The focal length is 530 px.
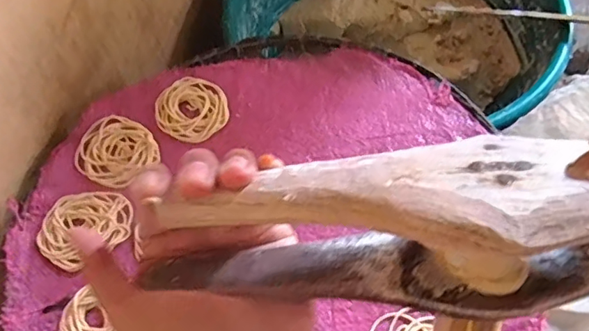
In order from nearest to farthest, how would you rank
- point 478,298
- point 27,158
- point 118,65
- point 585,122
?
point 478,298 < point 27,158 < point 585,122 < point 118,65

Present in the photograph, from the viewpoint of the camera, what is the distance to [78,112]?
0.522m

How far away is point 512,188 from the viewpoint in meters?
0.215

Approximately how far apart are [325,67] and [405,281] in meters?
0.306

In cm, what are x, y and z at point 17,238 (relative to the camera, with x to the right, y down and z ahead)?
(-22.2, 5.8, 42.7)

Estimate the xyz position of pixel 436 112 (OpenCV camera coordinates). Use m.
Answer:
(0.129, -0.048, 0.482)

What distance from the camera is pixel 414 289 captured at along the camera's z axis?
0.246m

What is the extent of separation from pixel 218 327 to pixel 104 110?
0.317 metres

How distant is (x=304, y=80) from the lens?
1.684 ft

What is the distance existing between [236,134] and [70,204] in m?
0.153

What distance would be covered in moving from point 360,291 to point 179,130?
0.946 feet

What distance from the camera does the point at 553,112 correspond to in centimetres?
54.4

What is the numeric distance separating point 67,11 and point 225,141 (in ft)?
0.609

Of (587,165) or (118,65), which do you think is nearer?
(587,165)

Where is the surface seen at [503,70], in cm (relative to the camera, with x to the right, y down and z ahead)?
(30.4, -13.8, 77.5)

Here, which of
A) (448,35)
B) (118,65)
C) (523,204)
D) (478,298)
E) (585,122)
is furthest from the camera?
(448,35)

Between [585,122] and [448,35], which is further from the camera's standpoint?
[448,35]

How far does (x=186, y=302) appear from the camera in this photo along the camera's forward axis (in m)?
0.247

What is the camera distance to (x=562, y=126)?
1.720 feet

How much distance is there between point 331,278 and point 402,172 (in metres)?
0.065

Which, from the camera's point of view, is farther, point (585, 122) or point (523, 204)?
point (585, 122)

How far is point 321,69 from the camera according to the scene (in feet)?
1.695

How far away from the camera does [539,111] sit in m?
0.554
